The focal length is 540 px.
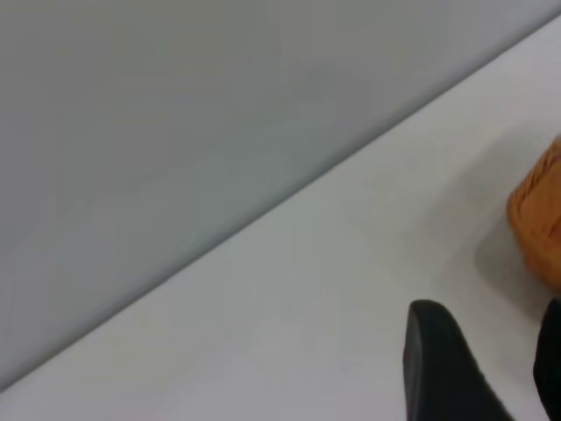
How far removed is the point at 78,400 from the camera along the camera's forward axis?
1.589ft

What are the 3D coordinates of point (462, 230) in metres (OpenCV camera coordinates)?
(0.181, 0.014, 0.554)

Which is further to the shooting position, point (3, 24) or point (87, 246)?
point (87, 246)

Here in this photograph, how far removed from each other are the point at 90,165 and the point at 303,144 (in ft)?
0.74

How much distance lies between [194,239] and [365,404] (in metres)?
0.24

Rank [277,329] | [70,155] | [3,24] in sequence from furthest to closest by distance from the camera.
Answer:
[277,329]
[70,155]
[3,24]

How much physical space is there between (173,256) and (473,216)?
0.32m

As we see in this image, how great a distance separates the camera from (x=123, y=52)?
0.38 m

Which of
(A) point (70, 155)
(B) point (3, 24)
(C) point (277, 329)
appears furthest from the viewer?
(C) point (277, 329)

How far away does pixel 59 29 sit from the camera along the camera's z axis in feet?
1.14

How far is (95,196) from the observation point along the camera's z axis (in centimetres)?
46.6

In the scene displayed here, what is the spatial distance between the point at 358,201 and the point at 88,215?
0.28 meters

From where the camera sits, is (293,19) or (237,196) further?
(237,196)

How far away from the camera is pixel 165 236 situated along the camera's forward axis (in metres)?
0.55

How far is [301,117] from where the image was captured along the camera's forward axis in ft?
1.77

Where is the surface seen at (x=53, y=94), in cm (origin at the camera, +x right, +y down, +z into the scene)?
(-16.1, -8.5, 37.7)

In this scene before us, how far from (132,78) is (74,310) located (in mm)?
259

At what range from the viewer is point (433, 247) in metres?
0.55

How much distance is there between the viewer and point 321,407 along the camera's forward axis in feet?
1.52

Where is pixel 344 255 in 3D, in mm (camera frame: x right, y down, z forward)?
(59, 40, 551)

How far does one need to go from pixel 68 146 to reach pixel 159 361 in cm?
21.2

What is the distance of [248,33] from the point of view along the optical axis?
1.399 ft

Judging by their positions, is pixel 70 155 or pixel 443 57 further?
pixel 443 57
